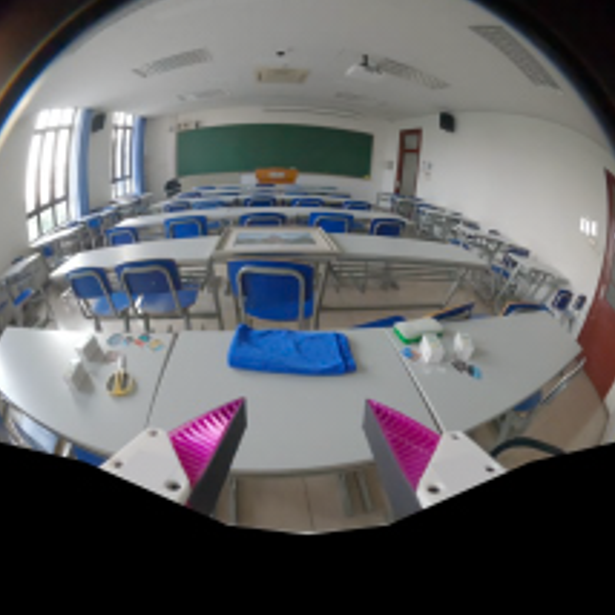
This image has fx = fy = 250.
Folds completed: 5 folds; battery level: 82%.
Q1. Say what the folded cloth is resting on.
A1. The folded cloth is resting on the table nearest the camera.

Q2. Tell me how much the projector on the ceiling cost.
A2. I can't tell the projector's price from a photo.

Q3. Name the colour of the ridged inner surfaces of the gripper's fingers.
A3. Bright pink

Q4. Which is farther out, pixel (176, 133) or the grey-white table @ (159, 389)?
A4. pixel (176, 133)

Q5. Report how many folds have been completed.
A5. 5 folds have been completed.

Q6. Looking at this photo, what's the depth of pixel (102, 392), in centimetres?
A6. 41.9 cm

